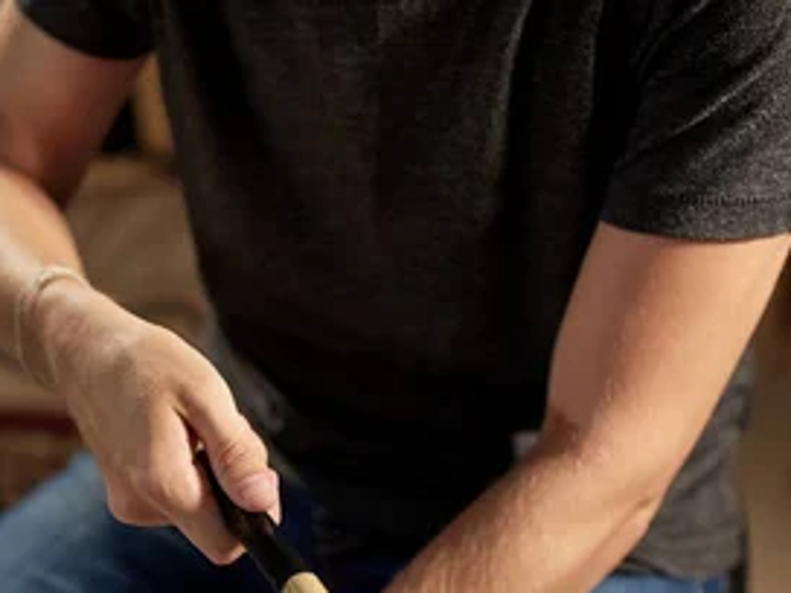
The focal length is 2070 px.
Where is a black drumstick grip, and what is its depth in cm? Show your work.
Pixel: (254, 533)
Opposite edges: (196, 454), (292, 577)
Size in pixels = √((292 − 196)² + (577 − 454)²) = 156 px
Real size ≈ 7.6 cm
Distance = focal length × real size ÷ size in pixels = 2070 × 7.6 ÷ 156 = 100.8 cm
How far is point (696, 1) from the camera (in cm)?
105.3
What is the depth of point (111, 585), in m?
1.379
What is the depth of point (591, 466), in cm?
115.0
